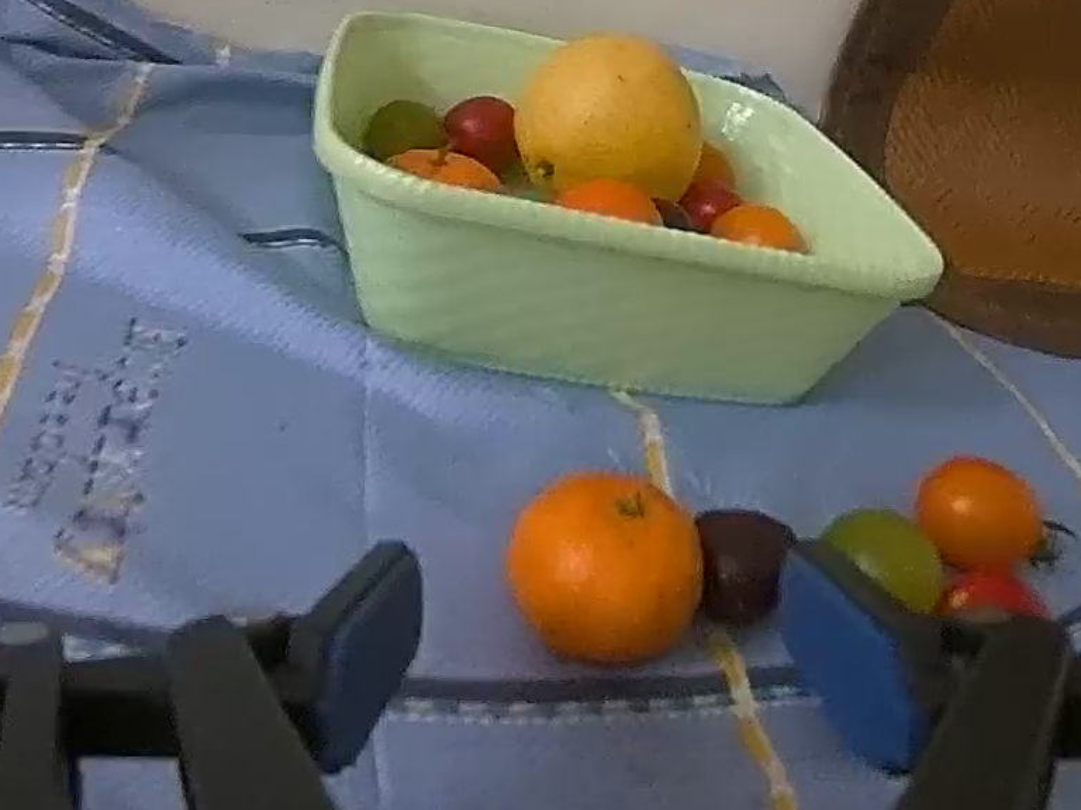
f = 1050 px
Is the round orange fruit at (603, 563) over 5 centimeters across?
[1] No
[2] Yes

[1] No

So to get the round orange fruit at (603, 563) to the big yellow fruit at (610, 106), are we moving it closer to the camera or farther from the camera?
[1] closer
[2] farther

[2] farther

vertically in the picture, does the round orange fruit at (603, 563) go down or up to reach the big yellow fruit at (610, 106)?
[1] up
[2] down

[1] up

